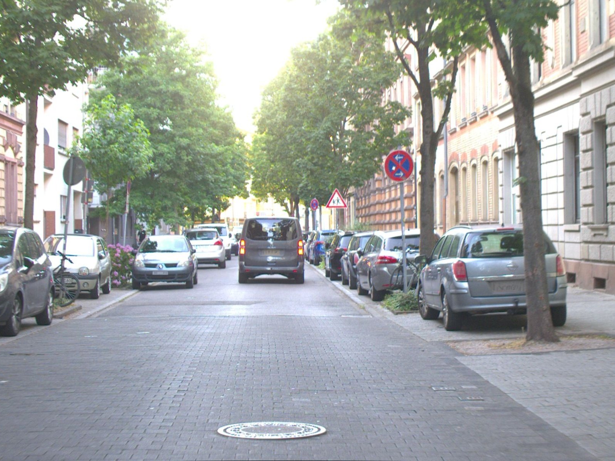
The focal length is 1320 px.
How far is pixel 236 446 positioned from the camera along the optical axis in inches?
346

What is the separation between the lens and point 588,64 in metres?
28.1

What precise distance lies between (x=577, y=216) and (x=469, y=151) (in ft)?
53.6

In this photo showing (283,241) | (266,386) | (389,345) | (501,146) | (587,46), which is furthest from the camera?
(501,146)

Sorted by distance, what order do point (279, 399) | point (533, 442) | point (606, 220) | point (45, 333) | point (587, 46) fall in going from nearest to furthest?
point (533, 442)
point (279, 399)
point (45, 333)
point (606, 220)
point (587, 46)

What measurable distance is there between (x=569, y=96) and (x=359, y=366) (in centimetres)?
1797

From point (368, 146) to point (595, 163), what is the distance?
22.7m

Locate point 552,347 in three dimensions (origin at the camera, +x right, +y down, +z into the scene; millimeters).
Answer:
(2888, 1376, 15592)

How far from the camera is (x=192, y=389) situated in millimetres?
11585

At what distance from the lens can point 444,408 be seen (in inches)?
427

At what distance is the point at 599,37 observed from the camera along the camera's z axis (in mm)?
26774

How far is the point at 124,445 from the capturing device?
8.82 meters

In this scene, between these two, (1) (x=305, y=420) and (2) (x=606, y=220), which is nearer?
(1) (x=305, y=420)

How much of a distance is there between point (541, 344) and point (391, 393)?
4460 mm

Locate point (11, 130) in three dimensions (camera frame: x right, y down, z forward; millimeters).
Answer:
(-9172, -3072, 40619)

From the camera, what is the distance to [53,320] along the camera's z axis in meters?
21.1

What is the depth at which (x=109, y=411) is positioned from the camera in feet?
34.2

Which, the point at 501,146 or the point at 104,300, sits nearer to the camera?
the point at 104,300

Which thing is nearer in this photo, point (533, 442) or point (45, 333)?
point (533, 442)

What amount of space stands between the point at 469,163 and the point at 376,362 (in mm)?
32222

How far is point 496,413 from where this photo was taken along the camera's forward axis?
417 inches

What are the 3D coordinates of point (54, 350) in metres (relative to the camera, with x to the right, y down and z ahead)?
(-3.04, 1.43, 15.78)

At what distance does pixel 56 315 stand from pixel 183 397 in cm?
1036
